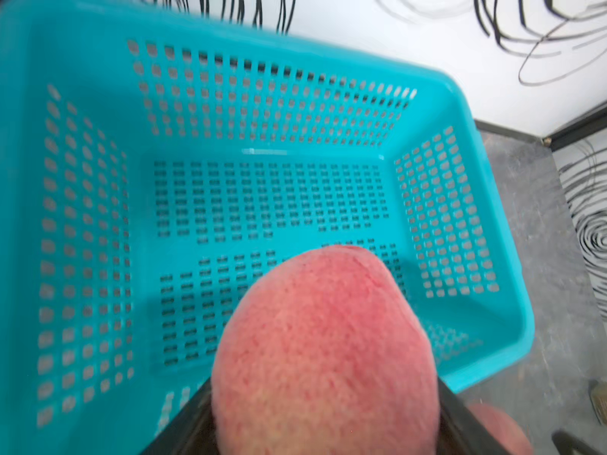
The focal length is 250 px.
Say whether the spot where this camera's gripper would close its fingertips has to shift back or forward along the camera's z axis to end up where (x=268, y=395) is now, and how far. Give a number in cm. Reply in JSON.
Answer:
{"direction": "back", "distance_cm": 3.8}

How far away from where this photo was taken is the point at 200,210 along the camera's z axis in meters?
0.244

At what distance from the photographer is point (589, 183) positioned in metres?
0.486

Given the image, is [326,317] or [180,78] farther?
[180,78]

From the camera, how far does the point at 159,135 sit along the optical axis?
0.780ft

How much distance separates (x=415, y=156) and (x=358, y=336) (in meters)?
0.286

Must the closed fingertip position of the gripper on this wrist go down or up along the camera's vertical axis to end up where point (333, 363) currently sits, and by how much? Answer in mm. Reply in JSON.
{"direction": "up", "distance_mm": 23}

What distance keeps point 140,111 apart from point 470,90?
1.547 feet

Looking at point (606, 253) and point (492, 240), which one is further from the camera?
point (606, 253)

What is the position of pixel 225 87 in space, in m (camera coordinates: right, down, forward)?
(-0.063, -0.107, 0.214)

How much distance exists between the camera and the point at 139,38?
175 millimetres

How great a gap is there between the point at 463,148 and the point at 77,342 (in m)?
0.339

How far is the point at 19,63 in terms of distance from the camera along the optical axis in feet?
0.449

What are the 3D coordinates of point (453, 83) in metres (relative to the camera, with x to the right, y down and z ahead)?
(0.158, -0.141, 0.257)

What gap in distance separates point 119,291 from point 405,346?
0.670 feet

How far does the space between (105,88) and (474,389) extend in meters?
0.463

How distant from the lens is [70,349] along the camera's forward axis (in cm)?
14.7

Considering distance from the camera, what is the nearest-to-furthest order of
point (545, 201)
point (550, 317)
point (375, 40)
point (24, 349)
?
point (24, 349) → point (375, 40) → point (550, 317) → point (545, 201)

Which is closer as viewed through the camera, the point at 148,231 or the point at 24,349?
the point at 24,349

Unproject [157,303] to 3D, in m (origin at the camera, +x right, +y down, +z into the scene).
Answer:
(-0.119, 0.059, 0.217)

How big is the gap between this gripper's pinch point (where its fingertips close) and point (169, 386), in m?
0.171

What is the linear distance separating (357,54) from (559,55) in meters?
0.375

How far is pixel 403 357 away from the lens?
0.195 feet

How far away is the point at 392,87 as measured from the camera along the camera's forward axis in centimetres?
24.7

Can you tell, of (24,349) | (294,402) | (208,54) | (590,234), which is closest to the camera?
(294,402)

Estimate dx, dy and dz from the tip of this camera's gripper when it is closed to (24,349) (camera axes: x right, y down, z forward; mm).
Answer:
(-130, -1, 27)

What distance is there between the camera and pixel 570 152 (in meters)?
0.518
